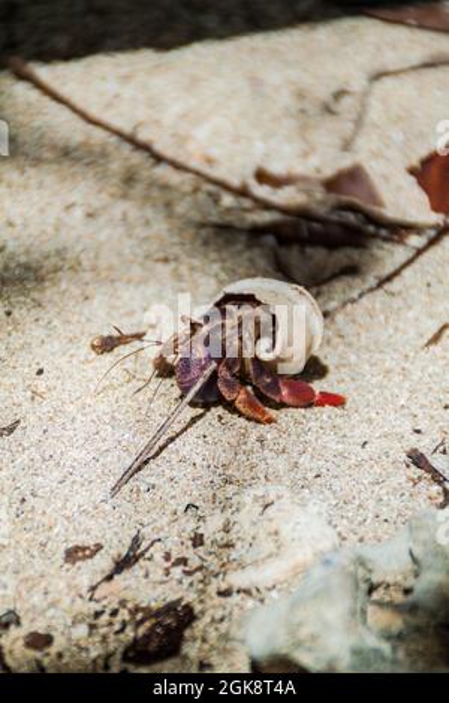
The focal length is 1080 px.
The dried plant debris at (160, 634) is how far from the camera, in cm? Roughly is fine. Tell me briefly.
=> The dried plant debris at (160, 634) has a depth from the camera of 24cm.
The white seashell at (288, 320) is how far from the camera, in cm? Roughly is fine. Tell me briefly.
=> The white seashell at (288, 320) has a depth from the camera of 28cm.
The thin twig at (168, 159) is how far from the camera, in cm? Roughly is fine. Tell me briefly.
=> The thin twig at (168, 159) has a depth from the camera of 34cm.
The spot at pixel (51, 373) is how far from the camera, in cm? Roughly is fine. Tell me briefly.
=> The spot at pixel (51, 373) has a depth from the camera of 30cm.
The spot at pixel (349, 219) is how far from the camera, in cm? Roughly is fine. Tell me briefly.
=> The spot at pixel (349, 219) has a depth from the camera of 33cm.
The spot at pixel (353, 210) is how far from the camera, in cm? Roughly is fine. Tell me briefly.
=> The spot at pixel (353, 210) has a depth from the camera of 33cm.
